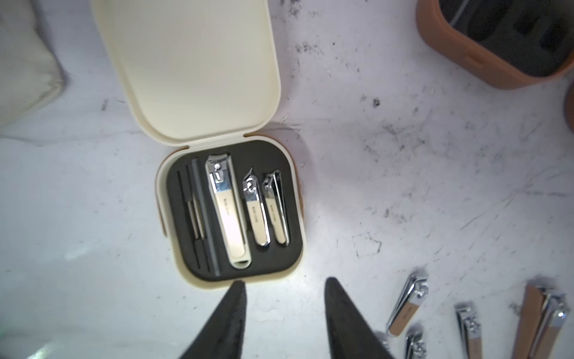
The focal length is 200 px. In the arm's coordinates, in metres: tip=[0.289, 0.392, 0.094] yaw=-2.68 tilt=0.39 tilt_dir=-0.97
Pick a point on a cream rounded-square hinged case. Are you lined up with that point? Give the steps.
Cream rounded-square hinged case: pixel (192, 62)
Going straight down, the gripper lands at: (289, 238)
Gap right in the picture ≈ -0.066 m
Gap up in the picture ≈ 0.119 m
Picture right, in the arm's axes = (cos(yaw), sin(yaw)) = (cos(-2.68), sin(-2.68)) = (-0.895, -0.445)
Picture up, in the arm's axes = (-sin(yaw), cos(yaw)) = (0.445, -0.895)
Move = gap right × picture right + gap up × picture up = -0.066 × (-0.895, -0.445) + 0.119 × (0.445, -0.895) = (0.112, -0.077) m
New position = tip + move = (0.289, 0.392) + (0.112, -0.077) = (0.401, 0.315) m
Length of the move = √(0.112² + (-0.077)²) = 0.136 m
Lined up (within 0.02 m)? 0.136 ≥ 0.02, so no
